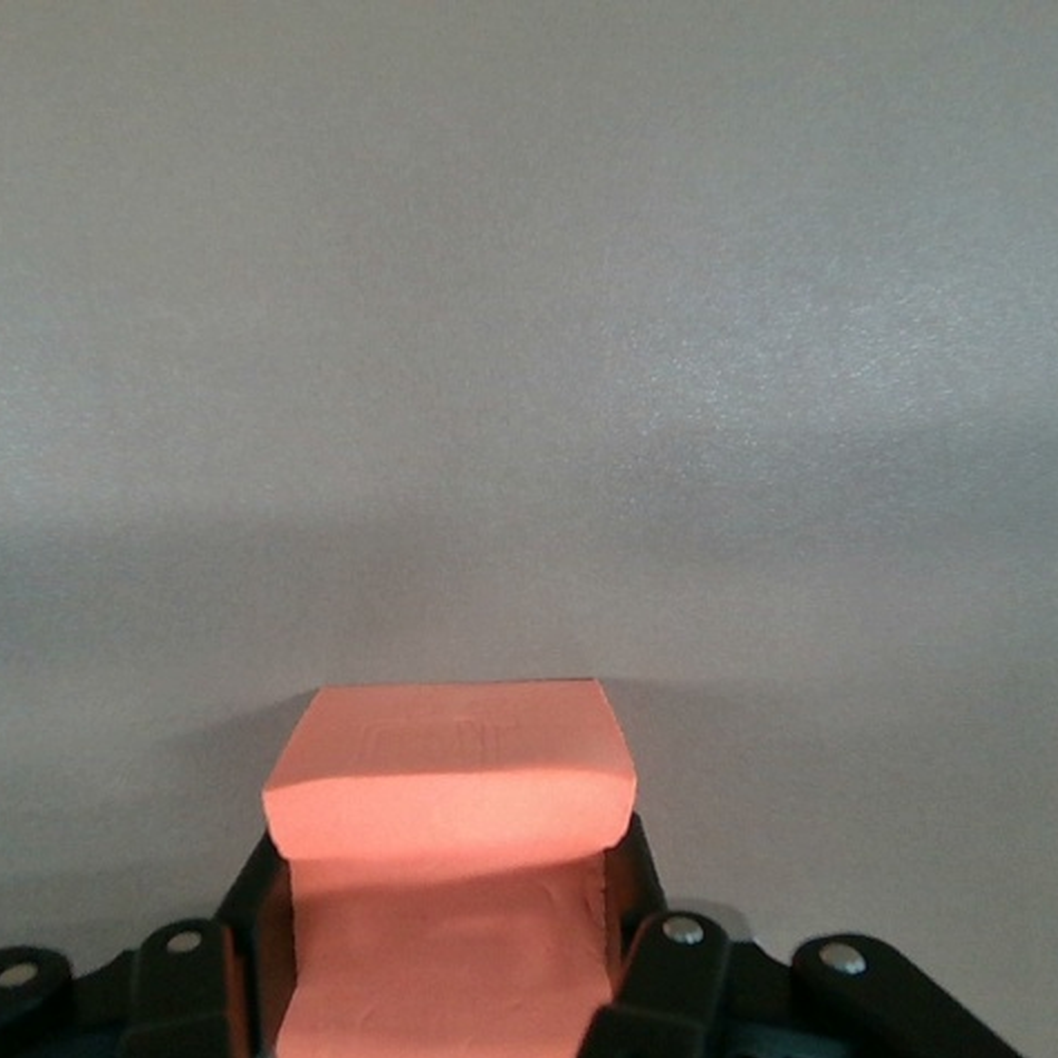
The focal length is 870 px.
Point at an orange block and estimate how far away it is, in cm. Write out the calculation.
Position in the image: (445, 815)
Edges: (291, 876), (603, 876)
Apparent size = 603 - 291 = 312 px
Real size ~ 5.1 cm
Depth = focal length * real size / apparent size = 870 * 5.1 / 312 = 14.2 cm
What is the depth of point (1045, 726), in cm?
20.7
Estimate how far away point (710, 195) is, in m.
0.192
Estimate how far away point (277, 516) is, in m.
0.191
